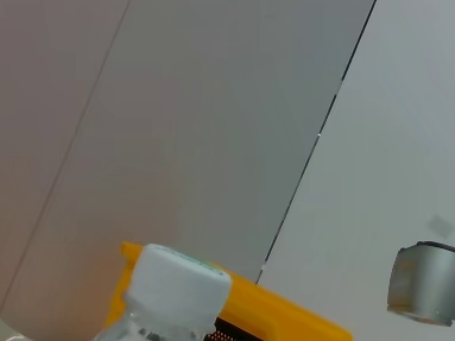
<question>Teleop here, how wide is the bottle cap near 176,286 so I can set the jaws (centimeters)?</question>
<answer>2.0 cm</answer>
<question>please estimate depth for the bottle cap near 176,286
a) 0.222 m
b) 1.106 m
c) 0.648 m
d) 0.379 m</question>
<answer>a</answer>
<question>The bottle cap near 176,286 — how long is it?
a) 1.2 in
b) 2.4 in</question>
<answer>a</answer>
